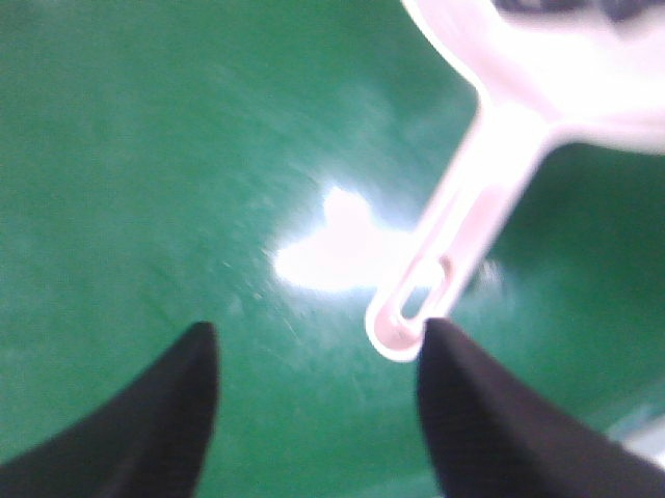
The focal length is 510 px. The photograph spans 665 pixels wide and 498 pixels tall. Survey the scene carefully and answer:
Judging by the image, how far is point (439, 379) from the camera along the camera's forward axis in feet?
0.361

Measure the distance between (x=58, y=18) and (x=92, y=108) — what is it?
0.257 feet

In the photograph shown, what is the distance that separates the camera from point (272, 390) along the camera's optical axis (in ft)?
1.204

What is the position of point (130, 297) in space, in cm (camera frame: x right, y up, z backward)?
(-15.0, -5.7, -41.5)

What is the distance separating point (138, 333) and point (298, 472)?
0.149 m

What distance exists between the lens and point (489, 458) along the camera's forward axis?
4.12 inches

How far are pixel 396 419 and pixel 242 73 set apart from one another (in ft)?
0.827

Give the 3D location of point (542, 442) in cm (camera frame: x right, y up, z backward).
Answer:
(3.7, -3.5, -8.5)

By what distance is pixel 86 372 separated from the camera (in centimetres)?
35.8

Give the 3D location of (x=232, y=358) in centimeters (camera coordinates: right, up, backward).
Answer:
(-6.3, -9.7, -37.9)

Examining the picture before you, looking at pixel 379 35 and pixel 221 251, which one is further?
pixel 221 251

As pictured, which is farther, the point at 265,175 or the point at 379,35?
the point at 265,175

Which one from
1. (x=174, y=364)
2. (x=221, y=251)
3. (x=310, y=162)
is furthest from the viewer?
(x=221, y=251)

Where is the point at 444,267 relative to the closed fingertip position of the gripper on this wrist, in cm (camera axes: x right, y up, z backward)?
(7.6, 0.6, -18.6)

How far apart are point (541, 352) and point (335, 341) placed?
0.127 m

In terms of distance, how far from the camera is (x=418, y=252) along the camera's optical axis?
1.027 feet

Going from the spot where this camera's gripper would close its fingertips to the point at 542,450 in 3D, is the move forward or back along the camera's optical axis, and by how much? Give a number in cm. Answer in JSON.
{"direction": "back", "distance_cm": 3.6}

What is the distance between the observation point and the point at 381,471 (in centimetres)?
33.9

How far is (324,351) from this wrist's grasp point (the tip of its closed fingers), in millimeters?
234

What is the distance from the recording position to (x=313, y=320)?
34.9 cm

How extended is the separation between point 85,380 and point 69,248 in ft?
0.417

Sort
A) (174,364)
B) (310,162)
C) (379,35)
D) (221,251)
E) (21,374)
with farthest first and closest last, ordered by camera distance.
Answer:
(21,374) → (221,251) → (310,162) → (379,35) → (174,364)

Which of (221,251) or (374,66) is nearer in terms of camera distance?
(374,66)

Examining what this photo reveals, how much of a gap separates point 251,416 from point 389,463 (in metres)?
0.104

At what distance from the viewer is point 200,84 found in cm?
36.7

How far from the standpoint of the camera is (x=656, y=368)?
268 millimetres

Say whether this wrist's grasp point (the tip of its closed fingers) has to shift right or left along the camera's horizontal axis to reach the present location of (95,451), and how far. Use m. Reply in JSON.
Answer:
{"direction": "left", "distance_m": 0.034}
